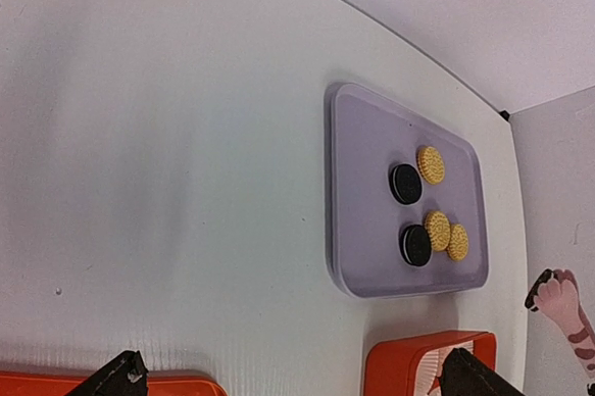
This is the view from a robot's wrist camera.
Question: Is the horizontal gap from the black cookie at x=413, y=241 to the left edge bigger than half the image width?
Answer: Yes

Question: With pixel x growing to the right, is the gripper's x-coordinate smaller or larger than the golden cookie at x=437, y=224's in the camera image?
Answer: Smaller

